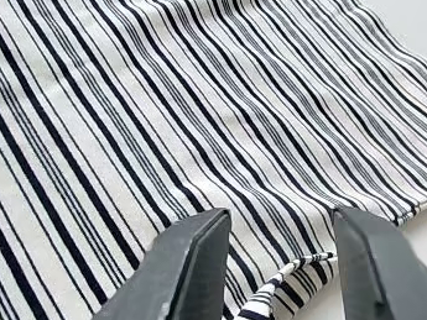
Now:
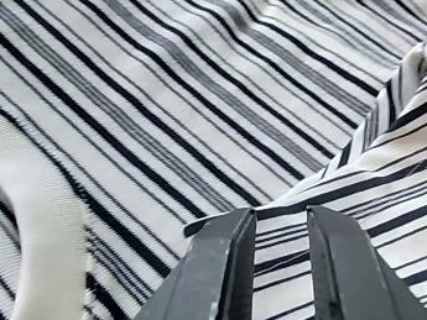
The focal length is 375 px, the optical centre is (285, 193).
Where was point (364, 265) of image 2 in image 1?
on the gripper
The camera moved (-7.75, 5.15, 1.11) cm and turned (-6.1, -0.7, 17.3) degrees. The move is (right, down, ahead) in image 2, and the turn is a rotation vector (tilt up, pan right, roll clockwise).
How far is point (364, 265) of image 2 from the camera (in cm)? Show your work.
Same point in image 1: it moves with the camera, so can't triangulate
Depth ≈ 7.0 cm
